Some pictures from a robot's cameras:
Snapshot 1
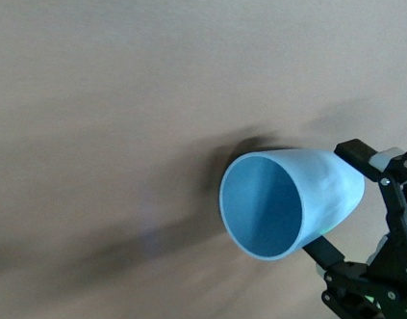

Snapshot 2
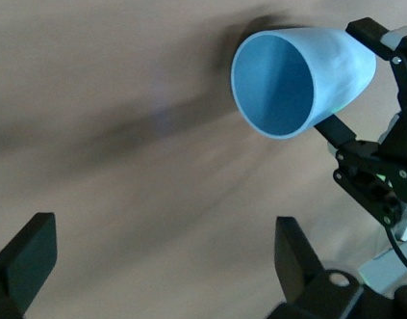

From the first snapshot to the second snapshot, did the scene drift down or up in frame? Up.
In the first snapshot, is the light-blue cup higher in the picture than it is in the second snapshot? No.
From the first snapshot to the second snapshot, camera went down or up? Down.
